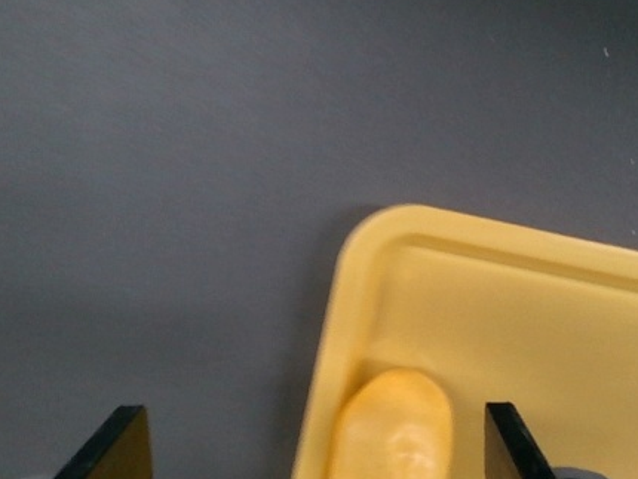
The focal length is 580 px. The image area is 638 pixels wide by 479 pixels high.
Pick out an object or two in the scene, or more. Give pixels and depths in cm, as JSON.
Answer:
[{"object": "potato", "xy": [389, 456], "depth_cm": 27.1}]

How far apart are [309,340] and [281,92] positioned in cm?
13.5

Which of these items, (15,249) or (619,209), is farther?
(15,249)

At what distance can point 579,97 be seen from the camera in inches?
11.54

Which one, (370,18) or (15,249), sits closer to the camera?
(370,18)

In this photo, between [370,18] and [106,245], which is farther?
[106,245]

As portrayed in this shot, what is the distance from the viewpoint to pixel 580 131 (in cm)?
29.5

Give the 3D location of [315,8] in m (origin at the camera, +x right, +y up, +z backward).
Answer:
(-0.002, 0.121, -0.297)

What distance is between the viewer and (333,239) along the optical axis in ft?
1.022

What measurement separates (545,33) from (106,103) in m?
0.234

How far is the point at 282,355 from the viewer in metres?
0.322

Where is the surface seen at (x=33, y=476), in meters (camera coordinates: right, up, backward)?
(-0.162, -0.135, -0.340)

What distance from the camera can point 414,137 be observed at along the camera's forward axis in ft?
0.990

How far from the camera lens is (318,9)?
29.7 cm

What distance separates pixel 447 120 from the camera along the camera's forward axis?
0.983ft

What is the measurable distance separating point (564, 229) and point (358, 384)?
13.9 centimetres

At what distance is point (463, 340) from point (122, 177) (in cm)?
20.4

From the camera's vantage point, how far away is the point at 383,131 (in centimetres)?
30.2
